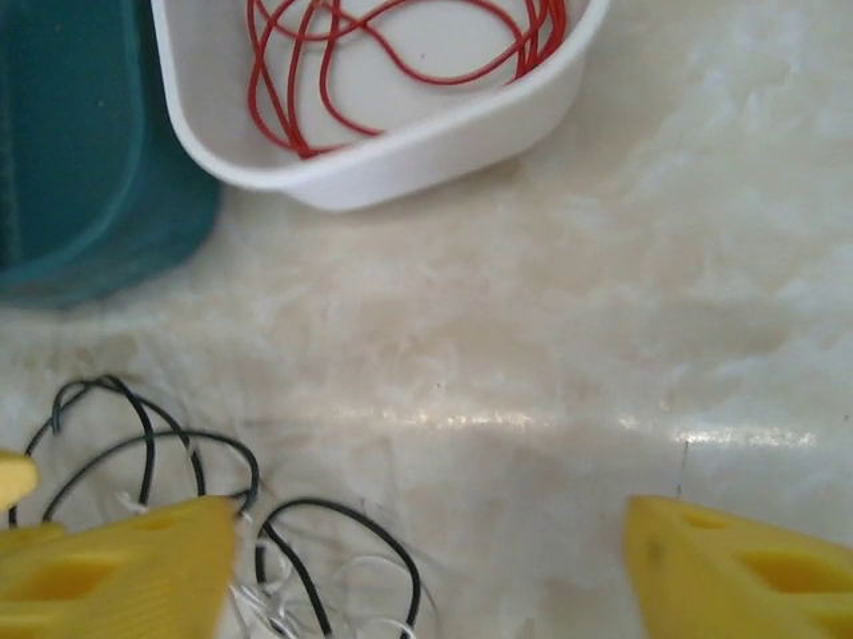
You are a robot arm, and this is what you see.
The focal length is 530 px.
distance from fingertips to the teal container @ 67,53? -> About 349 mm.
L/R offset to the white tray @ 445,133 from the tips? -> Probably 6 mm to the right.
how far do I still have to push forward to be even with the white tray @ 445,133 -> Still 108 mm.
